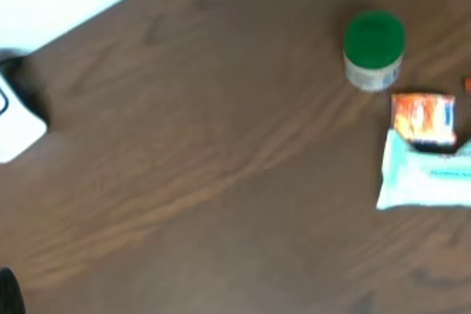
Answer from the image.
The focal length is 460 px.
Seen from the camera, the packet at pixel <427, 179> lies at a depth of 49.6 centimeters.
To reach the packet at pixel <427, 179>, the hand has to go right.
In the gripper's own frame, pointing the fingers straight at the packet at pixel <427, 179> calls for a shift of 19.4 centimeters to the right and 18.6 centimeters down.
